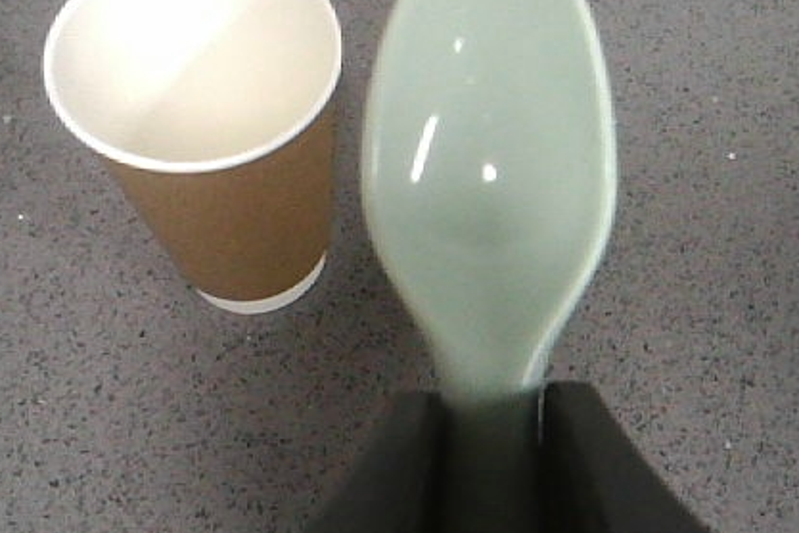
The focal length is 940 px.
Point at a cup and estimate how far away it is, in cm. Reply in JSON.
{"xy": [194, 54], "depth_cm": 33.1}
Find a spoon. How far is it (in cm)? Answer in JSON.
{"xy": [489, 121], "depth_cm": 12.5}
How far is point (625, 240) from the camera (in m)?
0.409
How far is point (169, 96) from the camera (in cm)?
33.6
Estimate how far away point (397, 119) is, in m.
0.125
